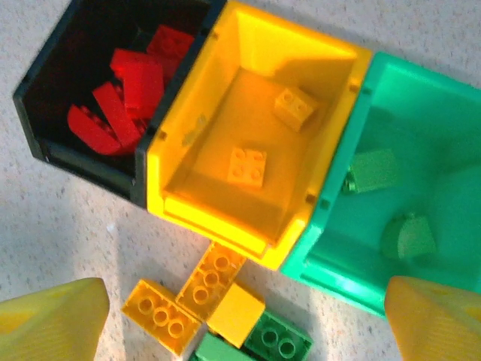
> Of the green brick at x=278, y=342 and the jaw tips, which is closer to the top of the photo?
The jaw tips are closer to the top edge than the green brick at x=278, y=342.
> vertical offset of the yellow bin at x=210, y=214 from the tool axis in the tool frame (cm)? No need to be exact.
Move 5 cm down.
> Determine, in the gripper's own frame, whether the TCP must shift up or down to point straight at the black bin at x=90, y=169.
It's down in the gripper's frame.
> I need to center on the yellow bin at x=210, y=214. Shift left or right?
Left, I think.
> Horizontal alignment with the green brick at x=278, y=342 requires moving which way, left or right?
My answer: right.
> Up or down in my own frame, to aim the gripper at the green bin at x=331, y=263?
Shift down.
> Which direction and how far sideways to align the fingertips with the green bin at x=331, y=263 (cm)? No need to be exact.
From here, 7 cm right.
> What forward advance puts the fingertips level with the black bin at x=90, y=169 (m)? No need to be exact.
About 0.16 m along the axis.
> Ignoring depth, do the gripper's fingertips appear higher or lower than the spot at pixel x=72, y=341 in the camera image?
In the camera image, the gripper's fingertips appear higher than the spot at pixel x=72, y=341.
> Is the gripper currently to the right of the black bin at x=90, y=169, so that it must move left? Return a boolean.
True
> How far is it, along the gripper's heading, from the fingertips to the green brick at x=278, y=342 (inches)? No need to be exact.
4 in or so.
